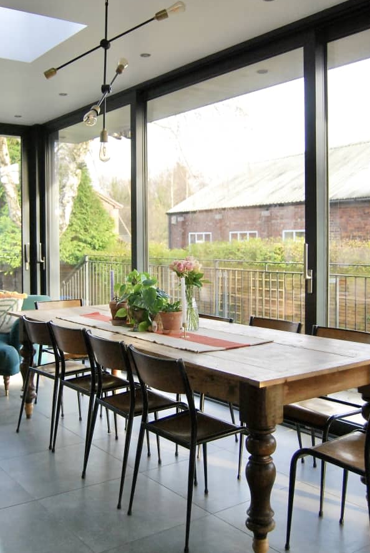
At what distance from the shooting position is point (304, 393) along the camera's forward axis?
2.47 meters

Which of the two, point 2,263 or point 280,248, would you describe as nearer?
point 280,248

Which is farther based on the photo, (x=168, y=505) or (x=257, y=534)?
(x=168, y=505)

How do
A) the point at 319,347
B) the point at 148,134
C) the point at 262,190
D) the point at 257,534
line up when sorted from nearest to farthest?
the point at 257,534, the point at 319,347, the point at 262,190, the point at 148,134

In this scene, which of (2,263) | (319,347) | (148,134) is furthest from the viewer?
(2,263)

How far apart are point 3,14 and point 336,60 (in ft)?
8.58

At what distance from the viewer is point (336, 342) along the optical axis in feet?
9.77

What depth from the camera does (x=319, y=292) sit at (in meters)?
3.89

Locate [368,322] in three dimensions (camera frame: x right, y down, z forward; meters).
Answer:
(1.15, 0.29, 3.68)

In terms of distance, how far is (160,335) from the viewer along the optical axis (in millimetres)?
3266

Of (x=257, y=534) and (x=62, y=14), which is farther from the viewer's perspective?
(x=62, y=14)

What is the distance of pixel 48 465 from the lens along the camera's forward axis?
330 cm

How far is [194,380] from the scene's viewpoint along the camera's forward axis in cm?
267

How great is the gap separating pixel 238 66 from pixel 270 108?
48 cm

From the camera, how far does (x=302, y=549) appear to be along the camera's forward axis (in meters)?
2.47

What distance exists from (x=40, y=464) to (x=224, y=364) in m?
1.47

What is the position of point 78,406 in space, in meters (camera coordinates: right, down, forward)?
(-0.82, 1.00, 4.40)

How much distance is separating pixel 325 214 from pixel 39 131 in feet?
15.0

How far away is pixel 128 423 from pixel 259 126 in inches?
99.0

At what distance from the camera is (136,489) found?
303 centimetres

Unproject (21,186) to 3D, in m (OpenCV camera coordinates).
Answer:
(-2.11, -1.16, 7.26)

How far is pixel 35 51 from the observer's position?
445cm

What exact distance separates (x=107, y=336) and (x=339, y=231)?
1.67 metres
